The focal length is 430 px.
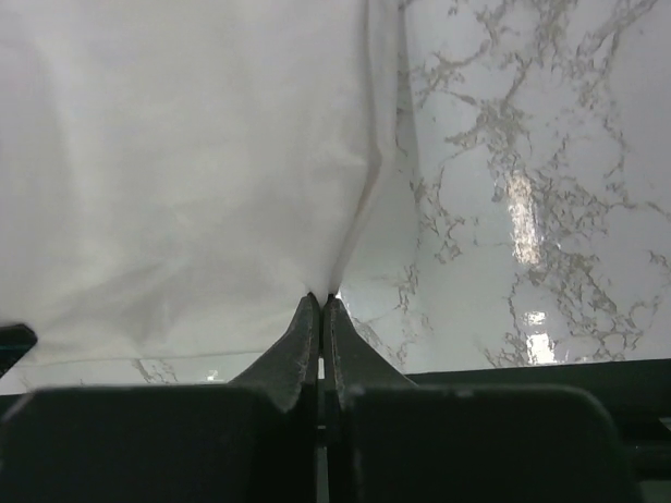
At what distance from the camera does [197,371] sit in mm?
251

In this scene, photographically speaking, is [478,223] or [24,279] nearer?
[478,223]

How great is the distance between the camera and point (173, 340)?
9.47 inches

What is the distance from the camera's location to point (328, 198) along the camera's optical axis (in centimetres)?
20.1

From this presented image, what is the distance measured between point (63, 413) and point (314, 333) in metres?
0.08

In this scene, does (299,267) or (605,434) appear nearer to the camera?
(605,434)

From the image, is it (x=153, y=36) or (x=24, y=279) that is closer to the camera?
(x=153, y=36)

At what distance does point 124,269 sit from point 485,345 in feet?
0.65

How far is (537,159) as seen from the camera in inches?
7.39

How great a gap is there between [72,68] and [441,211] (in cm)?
21.0

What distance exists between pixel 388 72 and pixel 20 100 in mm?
209

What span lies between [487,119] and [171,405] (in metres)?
0.19

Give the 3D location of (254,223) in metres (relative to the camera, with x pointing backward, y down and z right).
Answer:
(-0.214, -0.014, -0.041)

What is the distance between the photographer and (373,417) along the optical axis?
3.3 centimetres

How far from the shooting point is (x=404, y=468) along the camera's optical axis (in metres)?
0.03

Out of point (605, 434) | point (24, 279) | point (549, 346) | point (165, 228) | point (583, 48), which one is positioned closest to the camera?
point (605, 434)

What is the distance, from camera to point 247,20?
20.0 centimetres

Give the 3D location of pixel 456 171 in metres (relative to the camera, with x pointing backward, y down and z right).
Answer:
(-0.197, -0.037, 0.056)

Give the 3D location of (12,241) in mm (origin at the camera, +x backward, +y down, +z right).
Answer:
(-259, -6, -201)

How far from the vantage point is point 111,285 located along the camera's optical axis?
239 mm

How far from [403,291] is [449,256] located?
0.093 feet

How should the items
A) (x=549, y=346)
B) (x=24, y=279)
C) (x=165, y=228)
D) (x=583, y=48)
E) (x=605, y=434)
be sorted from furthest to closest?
(x=24, y=279) > (x=165, y=228) > (x=549, y=346) > (x=583, y=48) > (x=605, y=434)

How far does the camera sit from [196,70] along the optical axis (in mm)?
211
